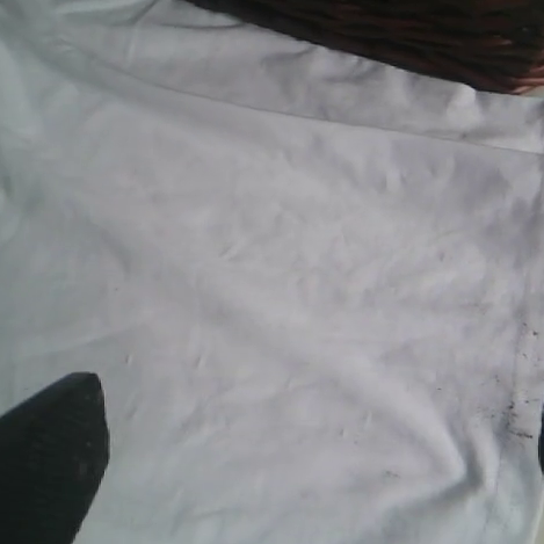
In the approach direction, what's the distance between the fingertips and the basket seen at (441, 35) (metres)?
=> 0.227 metres along the approach axis.
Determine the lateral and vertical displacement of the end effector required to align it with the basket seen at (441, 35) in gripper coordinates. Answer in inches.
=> Go 2.6 inches to the right and 3.0 inches up.
